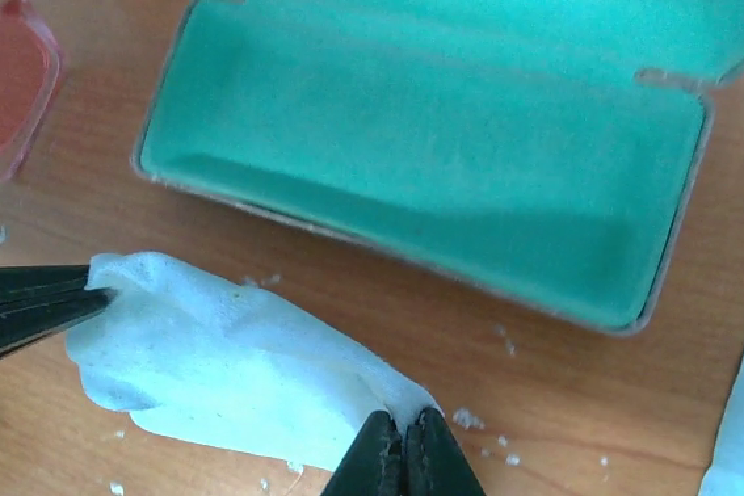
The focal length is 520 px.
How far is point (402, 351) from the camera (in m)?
0.155
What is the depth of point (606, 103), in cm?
13.9
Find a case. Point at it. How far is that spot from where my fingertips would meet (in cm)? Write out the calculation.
Where the fingertips would meet: at (406, 429), depth ~ 9.6 cm
Case: at (479, 112), depth ~ 15.5 cm
Forward = object depth - fingertip depth = 15.5 - 9.6 = 5.9 cm
Right of the fingertips ~ 2.3 cm
Down from the fingertips ~ -7.6 cm
Straight-line distance = sqrt(forward**2 + right**2 + down**2) = sqrt(5.9**2 + 2.3**2 + (-7.6)**2) = 9.9 cm
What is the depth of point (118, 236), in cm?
18.6
